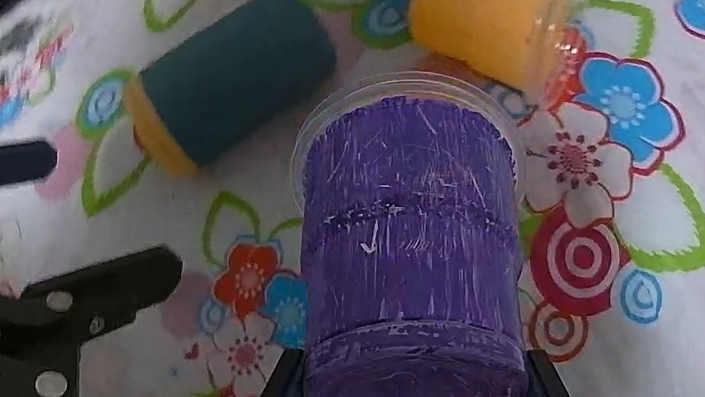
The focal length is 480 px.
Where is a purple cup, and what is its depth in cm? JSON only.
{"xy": [410, 252], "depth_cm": 10.3}
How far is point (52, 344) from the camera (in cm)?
8.8
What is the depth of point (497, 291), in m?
0.11
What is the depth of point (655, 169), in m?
0.25
